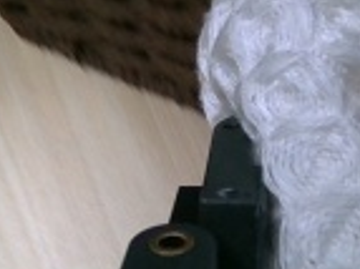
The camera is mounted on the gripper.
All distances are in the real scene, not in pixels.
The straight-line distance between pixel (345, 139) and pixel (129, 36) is 10cm.
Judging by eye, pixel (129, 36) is 16cm from the camera.
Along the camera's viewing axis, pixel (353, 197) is 7cm out.
